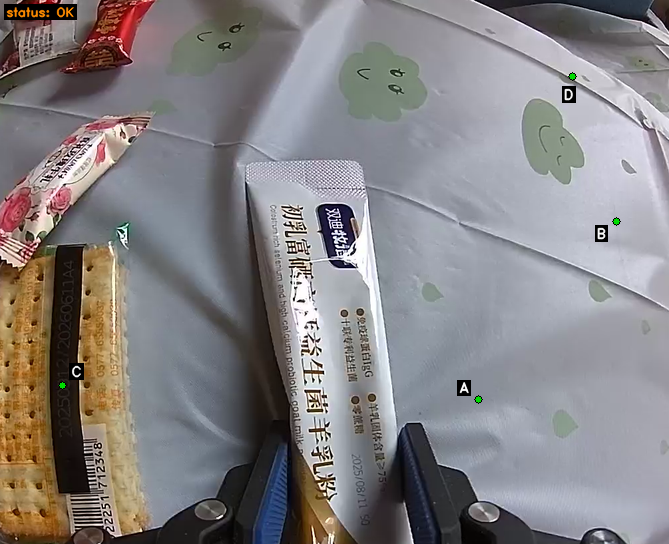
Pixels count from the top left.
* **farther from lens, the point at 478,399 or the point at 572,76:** The point at 572,76
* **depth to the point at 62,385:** 0.091 m
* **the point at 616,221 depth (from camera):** 0.182 m
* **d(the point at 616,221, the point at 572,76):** 0.134 m
